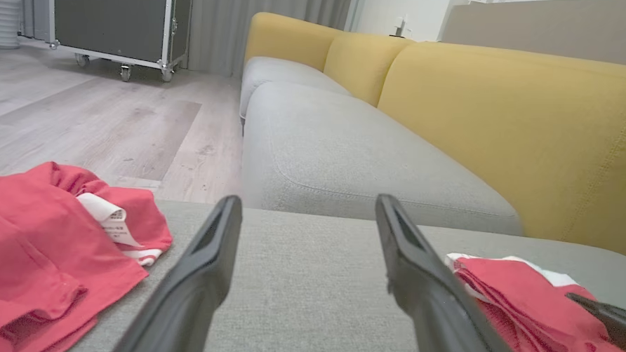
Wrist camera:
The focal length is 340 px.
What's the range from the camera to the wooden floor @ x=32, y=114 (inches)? Approx. 55.9 in.
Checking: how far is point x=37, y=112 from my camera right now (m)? Approx. 1.463 m.
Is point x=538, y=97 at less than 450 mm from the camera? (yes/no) No.
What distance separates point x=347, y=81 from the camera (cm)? Approx. 209.0 cm.
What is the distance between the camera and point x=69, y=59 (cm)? Approx. 249.7 cm.
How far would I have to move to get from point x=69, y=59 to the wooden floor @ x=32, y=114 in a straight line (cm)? Approx. 138.4 cm.
